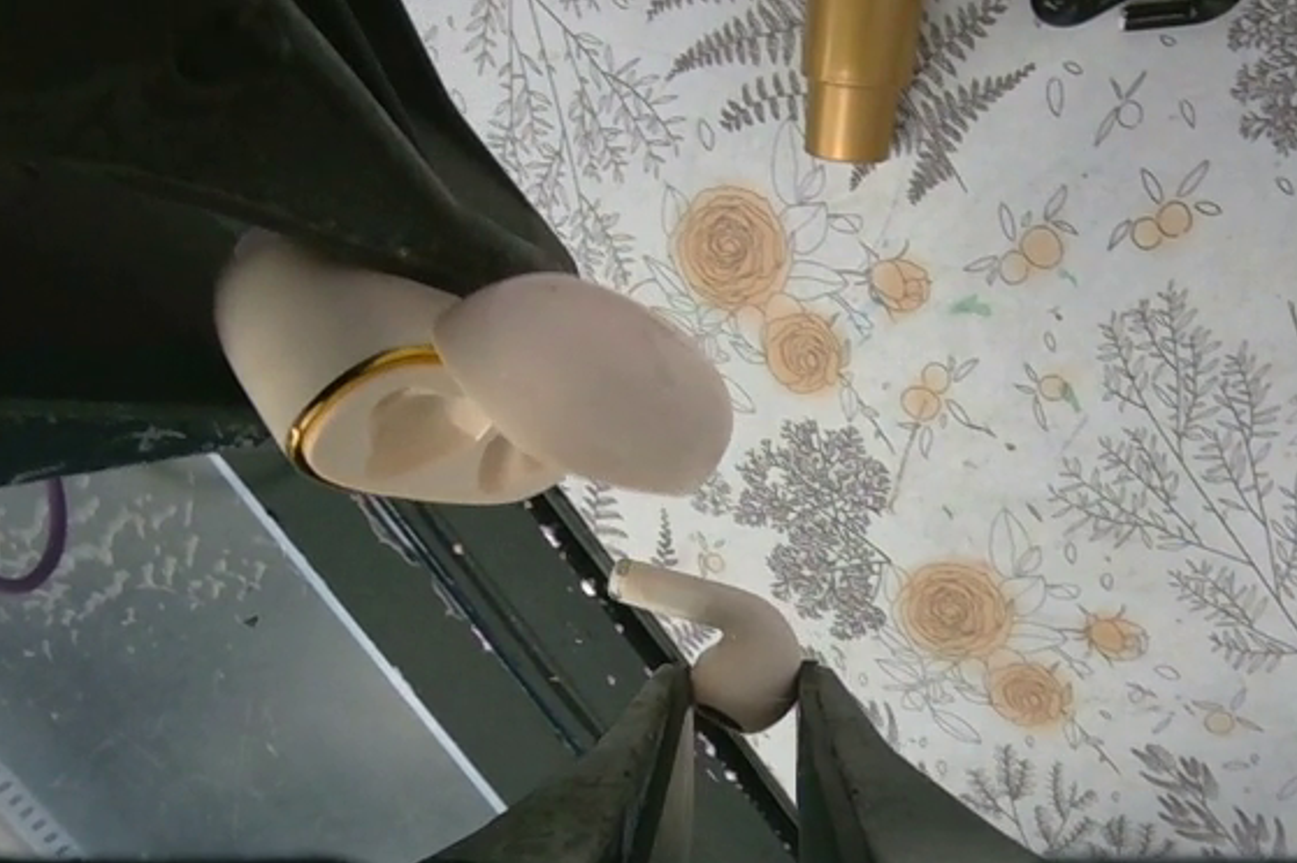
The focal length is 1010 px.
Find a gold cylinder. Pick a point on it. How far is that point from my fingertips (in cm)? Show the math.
Where the fingertips would meet: pixel (744, 685), depth ≈ 14.9 cm
Gold cylinder: pixel (859, 38), depth ≈ 26.6 cm
Forward = object depth − fingertip depth = 26.6 − 14.9 = 11.7 cm
Right of the fingertips ≈ 3.0 cm
Down from the fingertips ≈ -15.8 cm
Distance = √(forward² + right² + down²) = √(11.7² + 3.0² + (-15.8)²) = 19.9 cm
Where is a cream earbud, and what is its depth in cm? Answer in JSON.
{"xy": [750, 664], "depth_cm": 13.9}
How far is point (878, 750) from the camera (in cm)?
10.5
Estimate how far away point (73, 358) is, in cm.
9.9
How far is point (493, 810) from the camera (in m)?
0.483
